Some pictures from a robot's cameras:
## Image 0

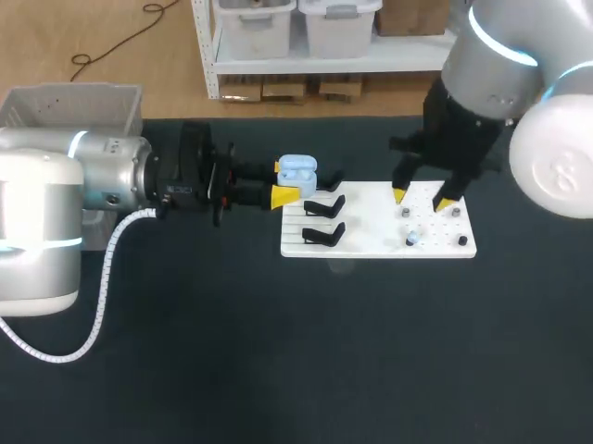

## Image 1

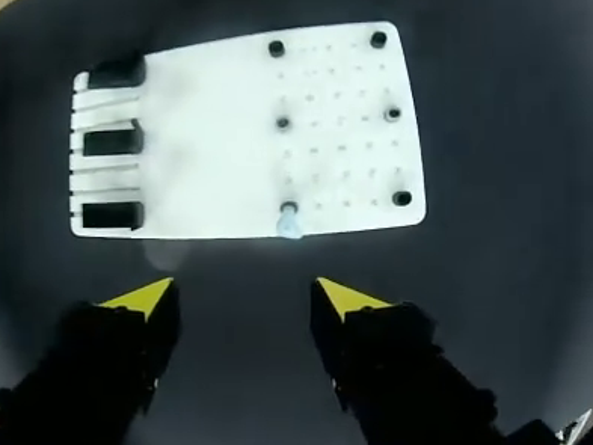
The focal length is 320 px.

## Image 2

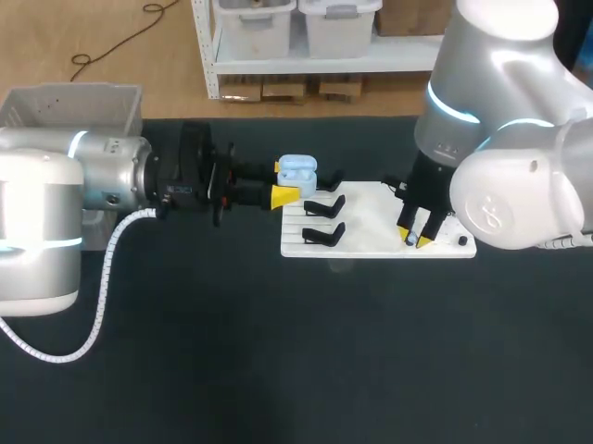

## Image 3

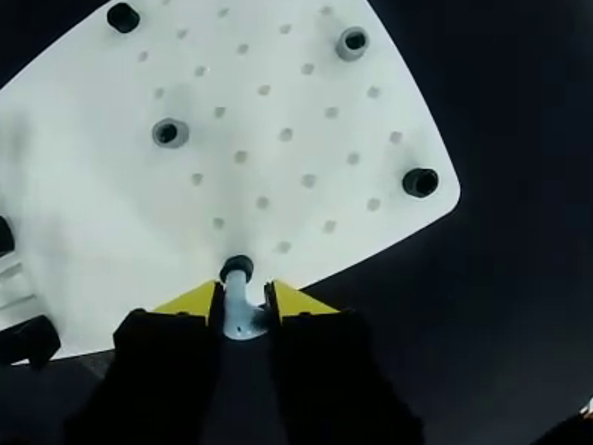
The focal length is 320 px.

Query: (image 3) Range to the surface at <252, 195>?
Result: 125 mm
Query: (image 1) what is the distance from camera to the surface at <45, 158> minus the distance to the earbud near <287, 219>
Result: 46 mm
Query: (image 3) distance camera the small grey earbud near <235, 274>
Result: 118 mm
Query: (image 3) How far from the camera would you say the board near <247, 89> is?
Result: 117 mm
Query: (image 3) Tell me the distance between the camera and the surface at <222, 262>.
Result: 130 mm
